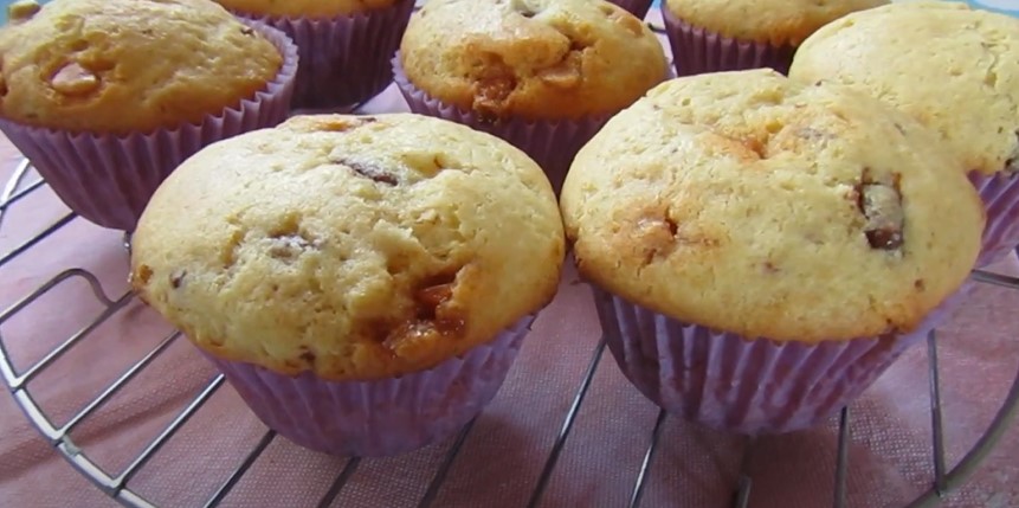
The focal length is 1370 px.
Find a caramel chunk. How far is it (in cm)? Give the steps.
Location: (882, 216)
Edges: (875, 184), (889, 249)
Span in the image = sqrt((889 - 875)**2 + (249 - 184)**2) = 66 px
True span ~ 1.2 cm
Distance = focal length * true span / span in the image = 1370 * 1.2 / 66 = 24.9 cm
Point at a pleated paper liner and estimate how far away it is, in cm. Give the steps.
Location: (743, 368)
Edges: (612, 354), (921, 340)
Span in the image = sqrt((921 - 612)**2 + (354 - 340)**2) = 309 px
True span ~ 5.7 cm
Distance = focal length * true span / span in the image = 1370 * 5.7 / 309 = 25.3 cm
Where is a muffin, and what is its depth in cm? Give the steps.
Location: (355, 274)
Edges: (131, 263), (558, 281)
Span in the image = sqrt((558 - 131)**2 + (281 - 263)**2) = 427 px
True span ~ 7.4 cm
Distance = focal length * true span / span in the image = 1370 * 7.4 / 427 = 23.7 cm
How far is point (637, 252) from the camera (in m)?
0.241
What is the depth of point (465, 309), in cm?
23.2
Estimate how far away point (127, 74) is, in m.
0.292
